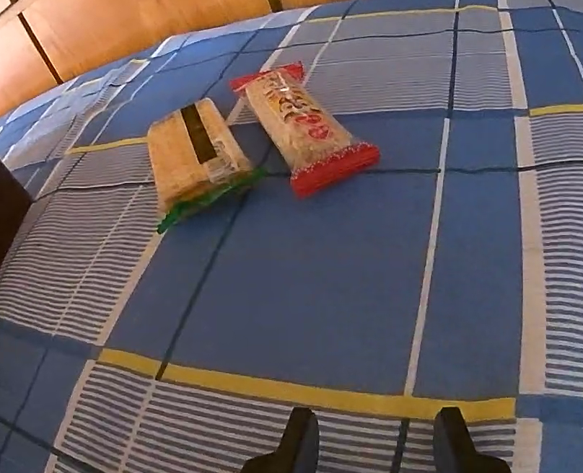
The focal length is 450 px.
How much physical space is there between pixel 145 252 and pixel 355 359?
0.127 metres

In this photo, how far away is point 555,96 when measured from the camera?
0.199 meters

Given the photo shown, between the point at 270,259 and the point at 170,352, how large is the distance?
0.056 m

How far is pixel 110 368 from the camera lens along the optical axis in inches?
6.75

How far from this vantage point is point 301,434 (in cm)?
9.7

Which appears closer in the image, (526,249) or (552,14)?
(526,249)

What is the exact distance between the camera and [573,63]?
0.217 meters

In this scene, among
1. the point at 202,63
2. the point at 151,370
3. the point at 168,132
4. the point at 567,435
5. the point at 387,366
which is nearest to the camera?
the point at 567,435

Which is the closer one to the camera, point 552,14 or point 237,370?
point 237,370

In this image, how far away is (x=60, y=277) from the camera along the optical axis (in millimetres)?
230

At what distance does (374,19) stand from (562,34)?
5.82 inches

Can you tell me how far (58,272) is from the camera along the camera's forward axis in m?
0.234

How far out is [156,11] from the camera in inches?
19.03

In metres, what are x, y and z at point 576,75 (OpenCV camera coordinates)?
(0.159, -0.102, 0.209)

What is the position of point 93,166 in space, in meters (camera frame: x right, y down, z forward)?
(-0.149, -0.056, 0.307)

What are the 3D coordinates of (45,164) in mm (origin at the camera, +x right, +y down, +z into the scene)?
(-225, -72, 357)

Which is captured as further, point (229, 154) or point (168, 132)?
point (168, 132)

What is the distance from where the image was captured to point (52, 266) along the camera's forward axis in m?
0.241

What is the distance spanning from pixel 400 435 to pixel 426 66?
220mm

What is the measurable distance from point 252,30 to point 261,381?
0.342 metres

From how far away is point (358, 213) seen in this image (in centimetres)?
18.5

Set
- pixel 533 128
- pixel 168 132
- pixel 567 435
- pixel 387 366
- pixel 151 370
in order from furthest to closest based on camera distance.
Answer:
pixel 168 132
pixel 533 128
pixel 151 370
pixel 387 366
pixel 567 435

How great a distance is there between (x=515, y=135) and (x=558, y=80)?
6.4 centimetres
